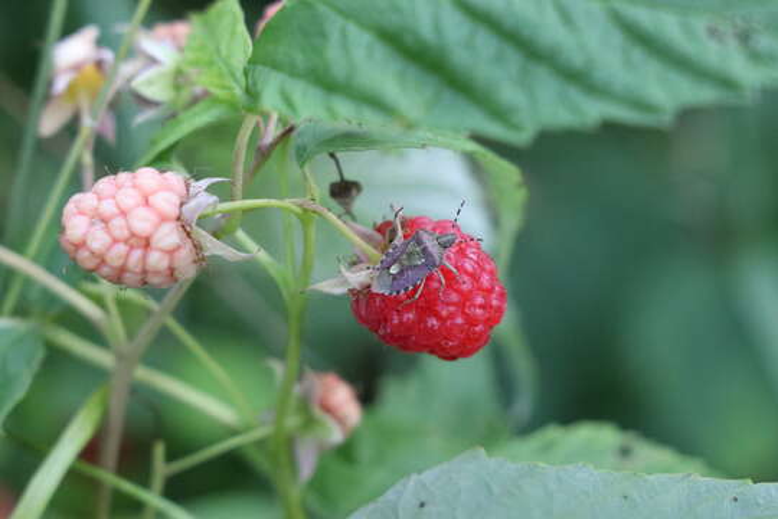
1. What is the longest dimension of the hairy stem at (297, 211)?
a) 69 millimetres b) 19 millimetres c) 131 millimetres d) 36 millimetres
b
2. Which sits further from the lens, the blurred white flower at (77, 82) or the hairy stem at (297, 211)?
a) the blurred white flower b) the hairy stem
a
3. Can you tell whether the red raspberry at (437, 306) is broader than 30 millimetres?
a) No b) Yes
a
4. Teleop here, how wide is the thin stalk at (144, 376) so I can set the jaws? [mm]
2 millimetres
